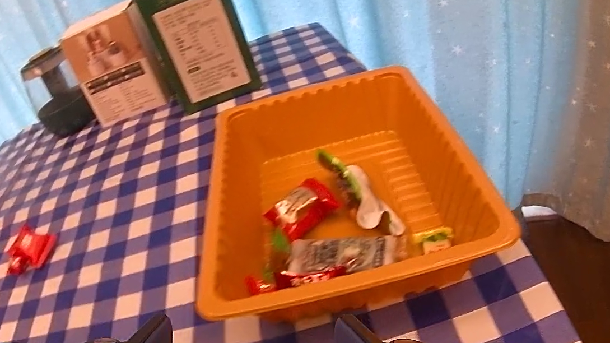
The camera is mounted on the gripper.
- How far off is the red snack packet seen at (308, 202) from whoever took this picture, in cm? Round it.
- About 36cm.
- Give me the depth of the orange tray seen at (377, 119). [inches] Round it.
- About 17in.
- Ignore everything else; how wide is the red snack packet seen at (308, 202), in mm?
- About 36mm.
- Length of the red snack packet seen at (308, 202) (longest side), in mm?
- About 58mm.
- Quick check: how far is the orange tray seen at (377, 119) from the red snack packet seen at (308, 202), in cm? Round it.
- About 16cm.
